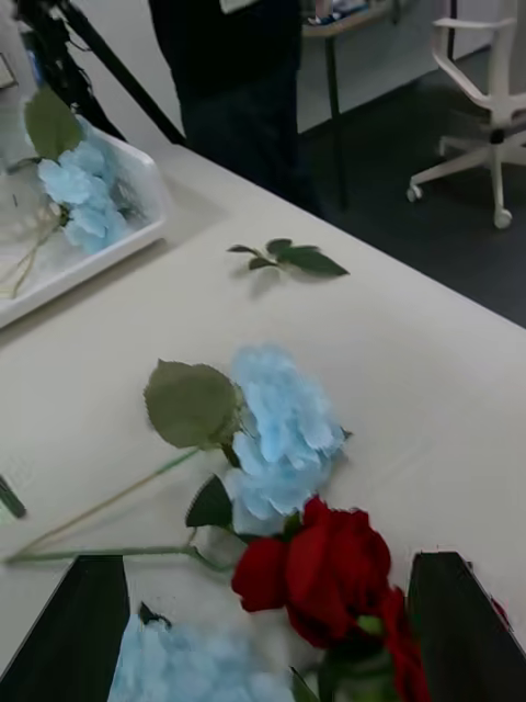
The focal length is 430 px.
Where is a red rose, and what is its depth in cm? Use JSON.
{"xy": [333, 572], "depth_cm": 24.9}
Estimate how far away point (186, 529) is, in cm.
35.5
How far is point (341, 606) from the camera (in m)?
0.241
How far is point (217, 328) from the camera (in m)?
0.513
